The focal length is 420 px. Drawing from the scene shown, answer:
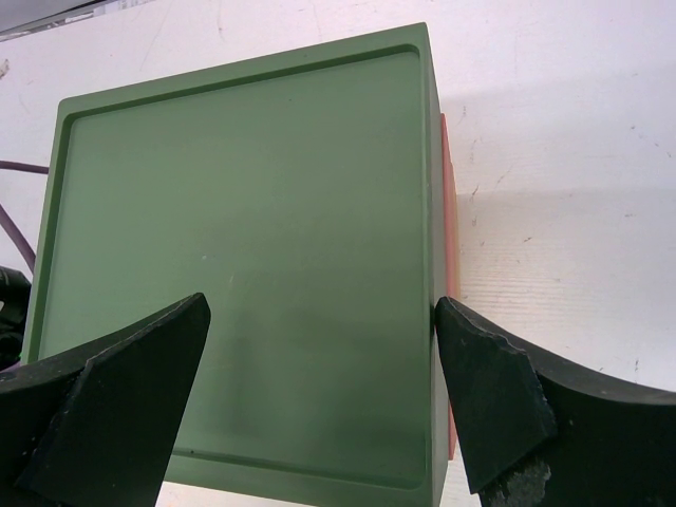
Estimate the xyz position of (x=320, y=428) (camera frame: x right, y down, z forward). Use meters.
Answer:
(-0.006, 0.061, 0.149)

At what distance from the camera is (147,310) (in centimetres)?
18.6

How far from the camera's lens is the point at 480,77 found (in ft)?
1.252

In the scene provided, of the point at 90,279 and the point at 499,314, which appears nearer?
the point at 90,279

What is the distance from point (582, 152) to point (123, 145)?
0.343 meters

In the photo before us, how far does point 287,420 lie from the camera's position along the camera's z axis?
0.504ft

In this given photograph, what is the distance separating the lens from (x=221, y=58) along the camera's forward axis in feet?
1.586

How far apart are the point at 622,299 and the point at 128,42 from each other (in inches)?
24.84

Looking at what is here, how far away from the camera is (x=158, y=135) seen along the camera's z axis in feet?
0.660

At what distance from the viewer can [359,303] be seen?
152 millimetres

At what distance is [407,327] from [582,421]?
0.274ft

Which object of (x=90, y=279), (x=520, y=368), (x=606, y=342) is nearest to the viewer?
(x=520, y=368)

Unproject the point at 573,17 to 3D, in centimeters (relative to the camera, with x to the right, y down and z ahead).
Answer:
(20.9, -21.6, 36.5)

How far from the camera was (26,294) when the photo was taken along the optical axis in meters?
0.355

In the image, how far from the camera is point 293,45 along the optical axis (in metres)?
0.454

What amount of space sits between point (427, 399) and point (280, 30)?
1.499ft
